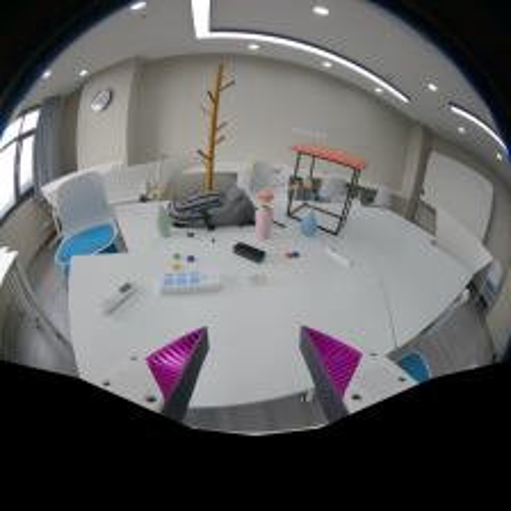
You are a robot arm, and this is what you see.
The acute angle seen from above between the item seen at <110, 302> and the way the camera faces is 22°.
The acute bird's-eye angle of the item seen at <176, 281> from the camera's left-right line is 11°.
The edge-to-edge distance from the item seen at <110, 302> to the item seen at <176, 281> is 0.092 m.
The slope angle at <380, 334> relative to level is 0°.
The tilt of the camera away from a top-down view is 55°.
